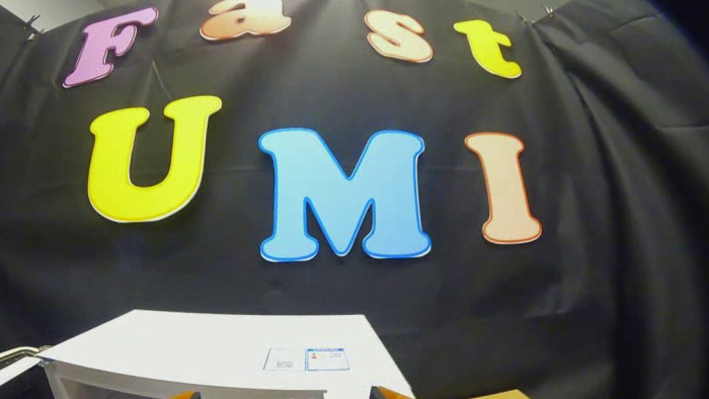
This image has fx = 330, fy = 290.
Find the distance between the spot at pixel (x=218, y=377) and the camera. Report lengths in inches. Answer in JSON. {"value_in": 9.0}
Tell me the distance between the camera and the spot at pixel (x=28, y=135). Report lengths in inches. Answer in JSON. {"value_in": 21.2}
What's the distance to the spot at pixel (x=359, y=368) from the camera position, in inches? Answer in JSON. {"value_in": 11.3}
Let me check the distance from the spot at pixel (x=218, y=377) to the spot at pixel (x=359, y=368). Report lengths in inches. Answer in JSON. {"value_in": 5.6}
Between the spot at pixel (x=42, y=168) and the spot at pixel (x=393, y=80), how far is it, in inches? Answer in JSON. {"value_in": 35.4}
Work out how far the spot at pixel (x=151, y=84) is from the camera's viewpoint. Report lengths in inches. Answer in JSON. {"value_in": 24.7}
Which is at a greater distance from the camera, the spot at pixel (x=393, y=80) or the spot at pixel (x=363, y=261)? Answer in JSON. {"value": "spot at pixel (x=393, y=80)"}
